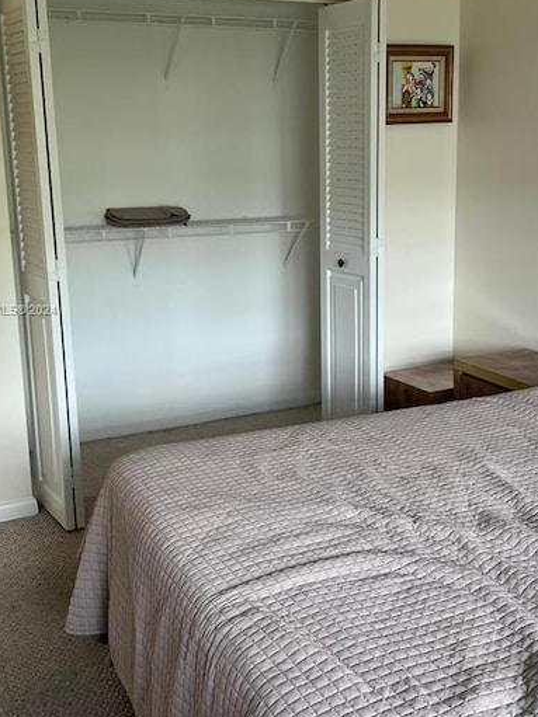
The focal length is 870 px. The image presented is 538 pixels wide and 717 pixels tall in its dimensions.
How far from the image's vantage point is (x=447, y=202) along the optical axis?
167 inches

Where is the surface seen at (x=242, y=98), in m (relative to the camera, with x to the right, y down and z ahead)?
(-0.14, -1.35, 4.47)

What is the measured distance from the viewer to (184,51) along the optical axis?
428 centimetres

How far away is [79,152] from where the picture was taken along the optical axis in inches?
164

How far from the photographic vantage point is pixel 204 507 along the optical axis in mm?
2057

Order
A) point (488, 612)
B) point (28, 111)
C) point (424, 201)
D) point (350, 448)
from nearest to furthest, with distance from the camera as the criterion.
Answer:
point (488, 612) → point (350, 448) → point (28, 111) → point (424, 201)

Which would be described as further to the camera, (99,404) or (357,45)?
(99,404)

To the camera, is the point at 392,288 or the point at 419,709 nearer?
the point at 419,709

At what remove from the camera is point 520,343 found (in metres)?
3.93

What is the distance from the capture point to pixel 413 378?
399 centimetres

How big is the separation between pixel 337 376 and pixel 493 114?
4.64 feet

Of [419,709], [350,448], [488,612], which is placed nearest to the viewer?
[419,709]

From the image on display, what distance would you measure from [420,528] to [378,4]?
235 centimetres

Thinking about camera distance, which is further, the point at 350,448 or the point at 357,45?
the point at 357,45

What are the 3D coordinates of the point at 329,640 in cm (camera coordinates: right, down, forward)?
(10, 48, 151)

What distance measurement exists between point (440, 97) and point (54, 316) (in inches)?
83.2

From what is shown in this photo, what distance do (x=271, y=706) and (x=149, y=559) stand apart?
2.11 ft

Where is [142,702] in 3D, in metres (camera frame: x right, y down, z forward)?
(-0.28, 0.77, 2.01)

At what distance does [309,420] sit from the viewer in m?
4.68

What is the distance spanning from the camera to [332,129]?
12.5 feet

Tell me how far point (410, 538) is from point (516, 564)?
23 centimetres

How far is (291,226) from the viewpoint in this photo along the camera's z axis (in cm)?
467

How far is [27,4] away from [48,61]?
193mm
